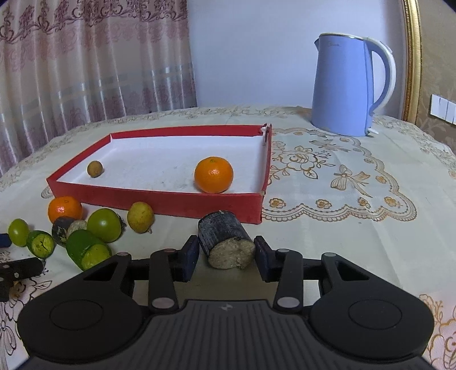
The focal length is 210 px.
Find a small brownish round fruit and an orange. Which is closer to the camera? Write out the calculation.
Small brownish round fruit: pixel (95, 167), depth ≈ 29.0 cm
Orange: pixel (214, 171), depth ≈ 22.7 cm
Compare the depths: 22.7 < 29.0
Answer: orange
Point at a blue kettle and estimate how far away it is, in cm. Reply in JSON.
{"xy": [344, 106], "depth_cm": 38.2}
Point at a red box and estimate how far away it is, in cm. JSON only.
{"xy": [149, 166], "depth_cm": 31.3}
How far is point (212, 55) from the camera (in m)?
1.106
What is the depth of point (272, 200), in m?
0.232
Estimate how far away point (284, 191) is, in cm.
24.6
